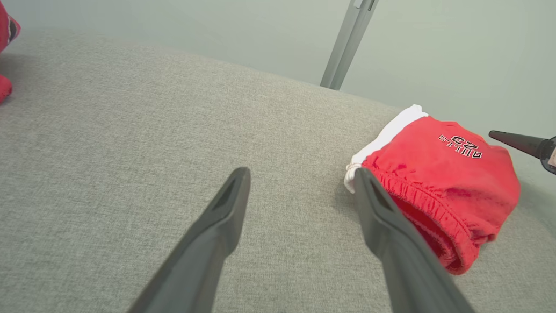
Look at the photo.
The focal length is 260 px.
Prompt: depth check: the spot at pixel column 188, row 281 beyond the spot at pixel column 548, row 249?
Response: no

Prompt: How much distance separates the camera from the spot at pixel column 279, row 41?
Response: 68.9 centimetres

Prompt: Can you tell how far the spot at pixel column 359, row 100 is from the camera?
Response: 44.1 centimetres

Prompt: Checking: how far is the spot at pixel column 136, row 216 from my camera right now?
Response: 17.9 centimetres

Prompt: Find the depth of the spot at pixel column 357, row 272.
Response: 18.6 centimetres

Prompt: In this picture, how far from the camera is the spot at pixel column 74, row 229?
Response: 16.4 centimetres

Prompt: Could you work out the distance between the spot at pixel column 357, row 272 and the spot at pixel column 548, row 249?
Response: 25.0 centimetres

